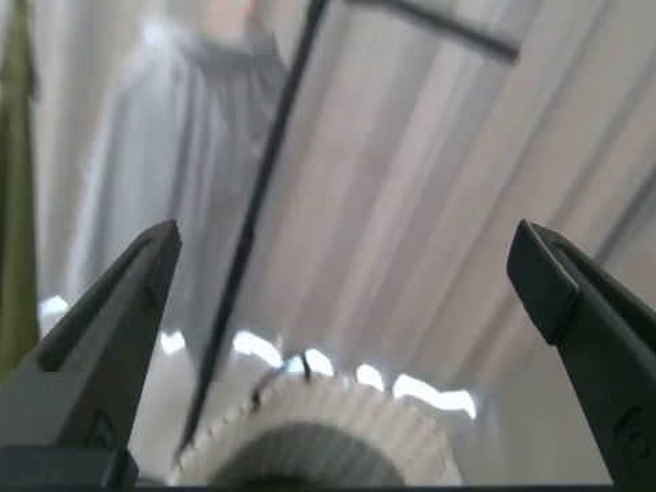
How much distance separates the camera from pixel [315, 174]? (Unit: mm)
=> Looks like 1329mm.
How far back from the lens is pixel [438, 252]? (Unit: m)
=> 1.496m from the camera.
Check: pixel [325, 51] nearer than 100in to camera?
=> yes
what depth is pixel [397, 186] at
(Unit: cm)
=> 136.6cm.
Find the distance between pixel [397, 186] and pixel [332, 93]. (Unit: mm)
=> Around 342mm.
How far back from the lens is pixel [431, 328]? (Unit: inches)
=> Approximately 64.3in.
